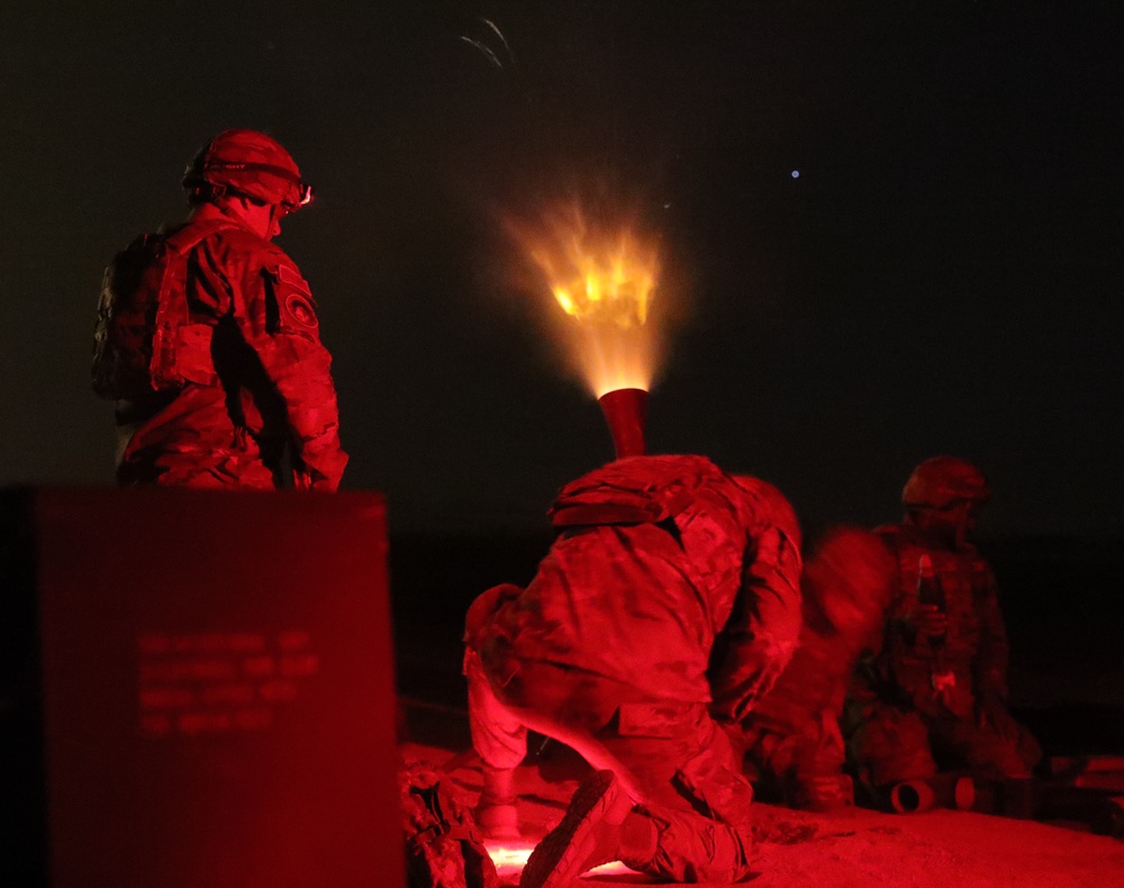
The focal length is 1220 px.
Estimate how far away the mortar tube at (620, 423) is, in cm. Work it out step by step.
Opposite edges: (623, 388), (623, 458)
True size ≈ 35.9 cm
Apparent size = 458 - 388 = 70 px
Depth = focal length × true size / apparent size = 1220 × 35.9 / 70 = 625.7 cm
